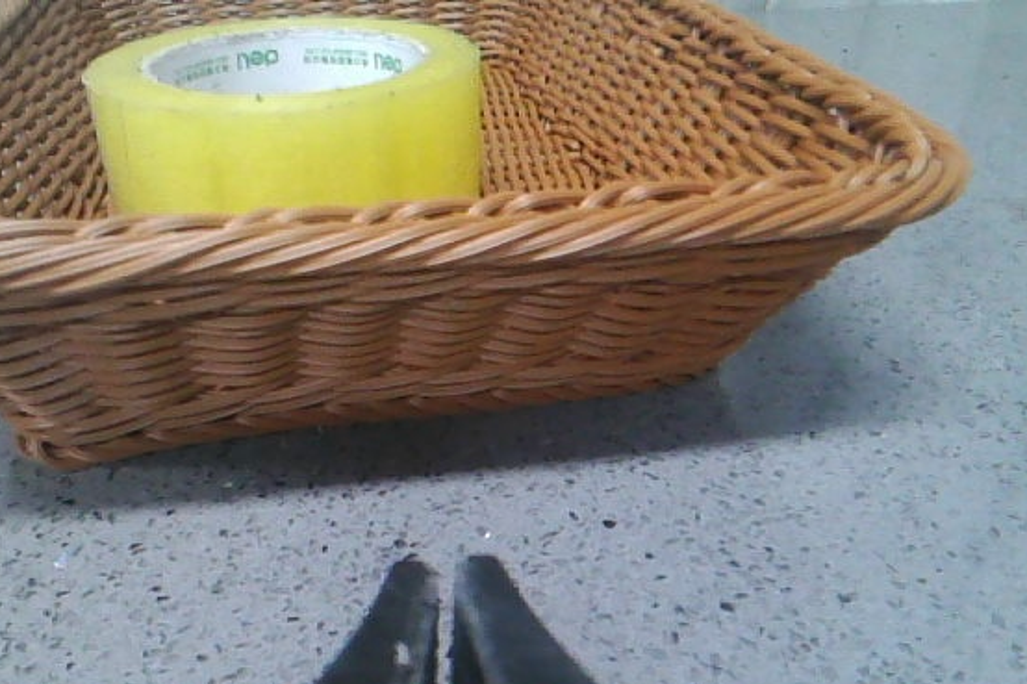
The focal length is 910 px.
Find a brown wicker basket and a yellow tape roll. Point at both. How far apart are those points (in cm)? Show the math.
Brown wicker basket: at (210, 329), depth ≈ 17.1 cm
Yellow tape roll: at (260, 112), depth ≈ 21.2 cm
Offset in the image plane ≈ 5.4 cm
Depth offset = 21.2 − 17.1 = 4.1 cm
Total distance = √(offset in the image plane² + depth offset²) = √(5.4² + 4.1²) = 6.8 cm
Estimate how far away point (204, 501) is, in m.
0.199
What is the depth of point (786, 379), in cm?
23.6
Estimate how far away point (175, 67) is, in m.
0.259
